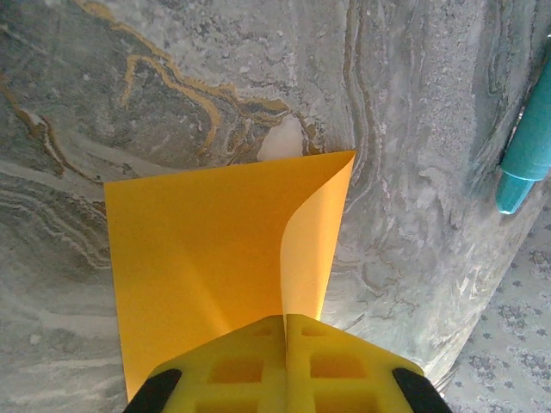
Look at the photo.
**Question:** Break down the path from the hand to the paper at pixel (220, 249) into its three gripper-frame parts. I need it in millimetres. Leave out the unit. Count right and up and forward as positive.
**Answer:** (-21, 12, 25)

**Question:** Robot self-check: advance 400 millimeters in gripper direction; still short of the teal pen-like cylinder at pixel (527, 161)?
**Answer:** No

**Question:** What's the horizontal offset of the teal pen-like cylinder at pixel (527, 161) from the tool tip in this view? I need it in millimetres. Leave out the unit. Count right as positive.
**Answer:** 190

